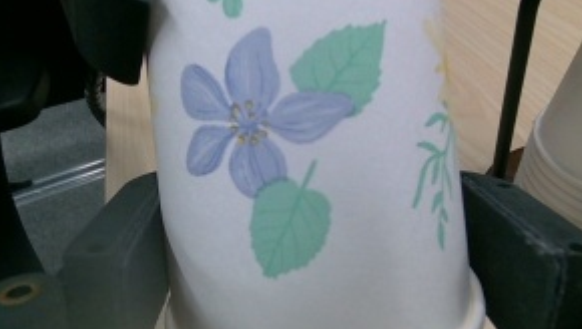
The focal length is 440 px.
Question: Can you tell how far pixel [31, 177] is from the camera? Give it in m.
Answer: 1.370 meters

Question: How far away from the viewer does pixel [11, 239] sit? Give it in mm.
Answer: 407 millimeters

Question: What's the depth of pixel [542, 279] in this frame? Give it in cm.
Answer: 6.2 centimeters

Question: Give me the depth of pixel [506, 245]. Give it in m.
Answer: 0.071 meters

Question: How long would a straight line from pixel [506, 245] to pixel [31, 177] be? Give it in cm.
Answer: 156.3 centimeters

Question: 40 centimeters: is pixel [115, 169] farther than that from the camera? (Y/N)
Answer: N

